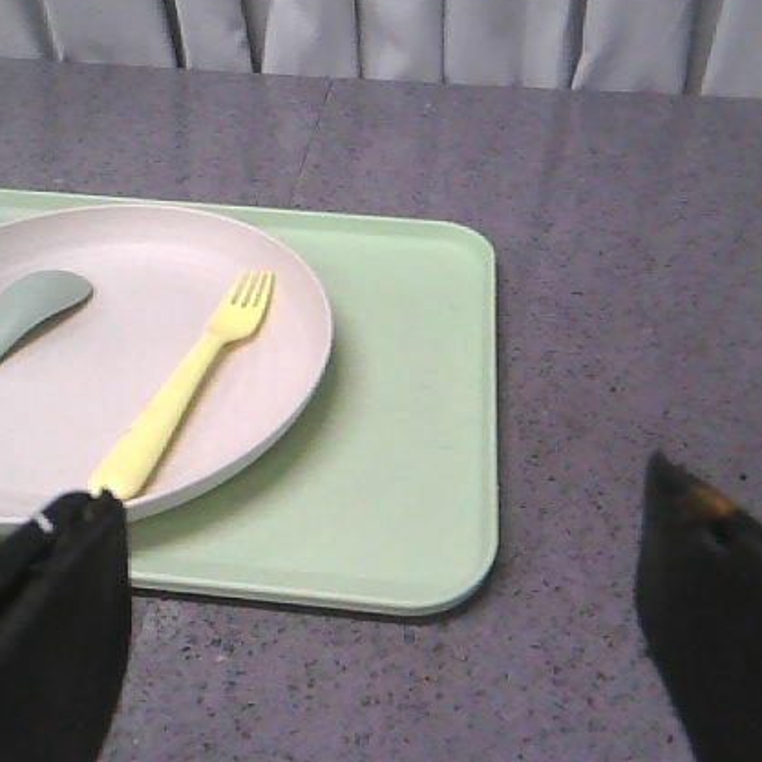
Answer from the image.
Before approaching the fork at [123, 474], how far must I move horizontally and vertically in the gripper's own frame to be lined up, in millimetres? left 102 millimetres and down 126 millimetres
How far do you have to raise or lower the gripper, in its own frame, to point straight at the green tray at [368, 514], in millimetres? down 140 millimetres
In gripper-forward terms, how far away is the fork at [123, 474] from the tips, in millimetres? 224 millimetres
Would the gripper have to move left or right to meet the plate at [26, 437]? left
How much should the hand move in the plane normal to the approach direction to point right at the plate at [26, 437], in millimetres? left 152 millimetres and down 125 millimetres
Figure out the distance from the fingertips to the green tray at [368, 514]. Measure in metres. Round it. 0.26 metres
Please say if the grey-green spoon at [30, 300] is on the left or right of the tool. left
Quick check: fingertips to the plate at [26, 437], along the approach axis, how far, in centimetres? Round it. 25 centimetres
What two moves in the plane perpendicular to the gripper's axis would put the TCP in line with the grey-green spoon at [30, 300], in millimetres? left 172 millimetres and down 89 millimetres
